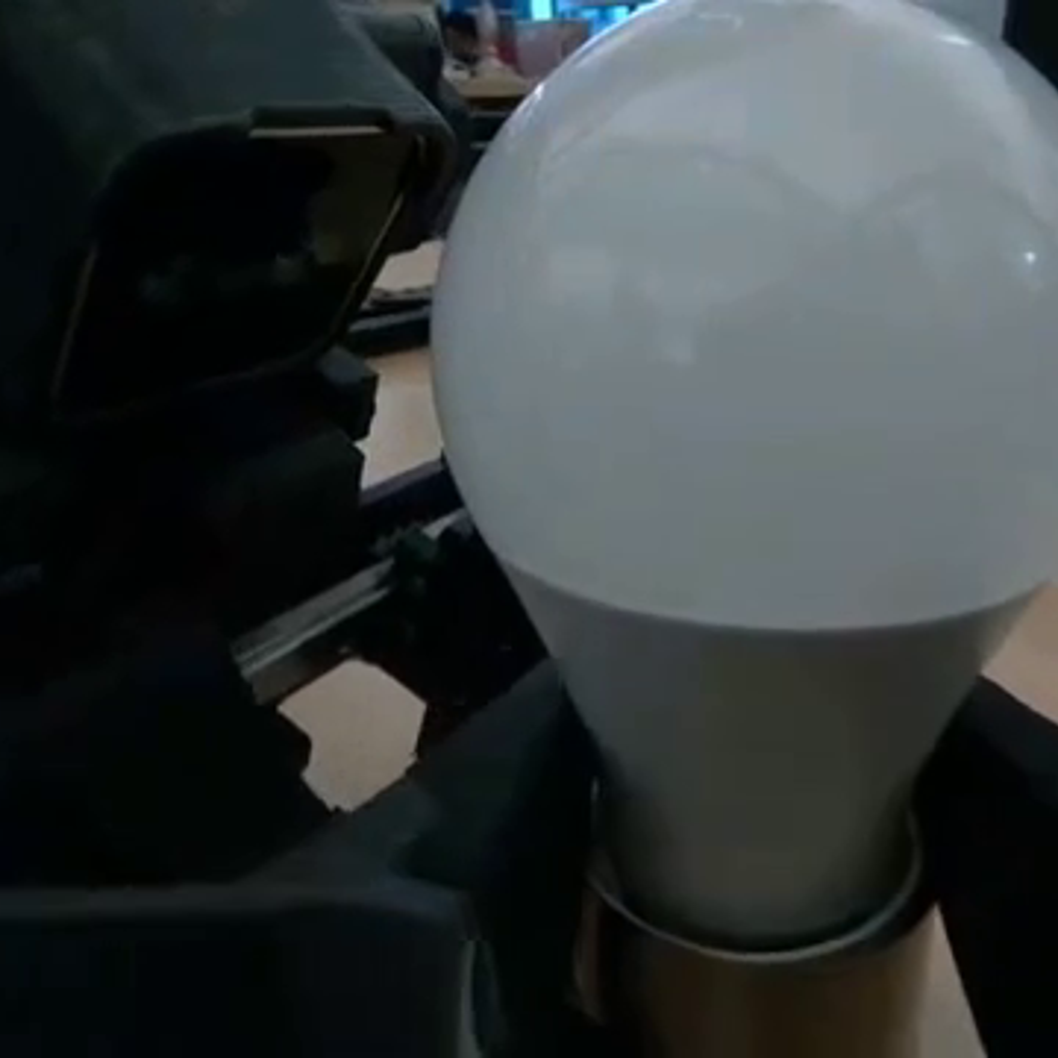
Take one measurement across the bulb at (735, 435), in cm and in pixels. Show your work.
True span ≈ 4.8 cm
Endpoints: (442, 280), (1032, 592)
Span in pixels = √((1032 − 442)² + (592 − 280)²) = 667 px
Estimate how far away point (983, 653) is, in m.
0.072
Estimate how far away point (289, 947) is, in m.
0.038
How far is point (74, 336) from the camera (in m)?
0.097
